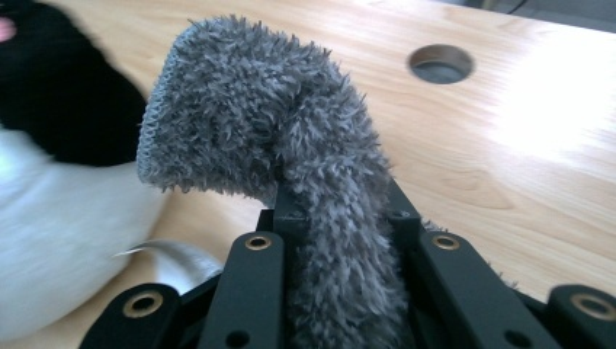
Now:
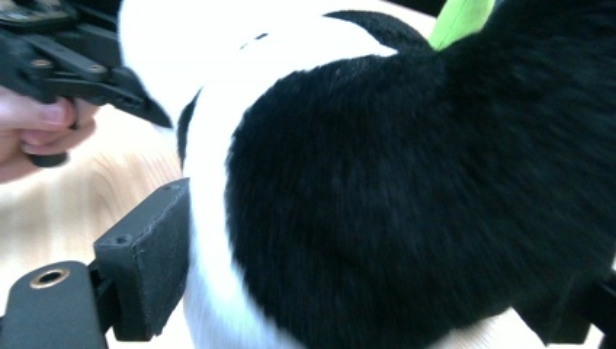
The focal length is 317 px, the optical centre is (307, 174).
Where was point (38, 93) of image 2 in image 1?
out of view
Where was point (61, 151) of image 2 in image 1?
out of view
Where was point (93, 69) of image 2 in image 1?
out of view
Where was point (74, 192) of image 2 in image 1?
out of view
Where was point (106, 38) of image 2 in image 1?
out of view
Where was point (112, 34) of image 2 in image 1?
out of view
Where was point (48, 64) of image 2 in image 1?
out of view
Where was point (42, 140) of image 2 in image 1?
out of view
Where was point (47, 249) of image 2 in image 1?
out of view
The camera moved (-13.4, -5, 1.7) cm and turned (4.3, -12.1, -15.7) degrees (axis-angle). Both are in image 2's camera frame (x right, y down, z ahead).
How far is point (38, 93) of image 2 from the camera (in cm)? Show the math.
Same point in image 1: out of view, so can't triangulate
Depth ≈ 16.8 cm
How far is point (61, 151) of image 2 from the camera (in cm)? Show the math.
Same point in image 1: out of view, so can't triangulate
Depth ≈ 22.7 cm
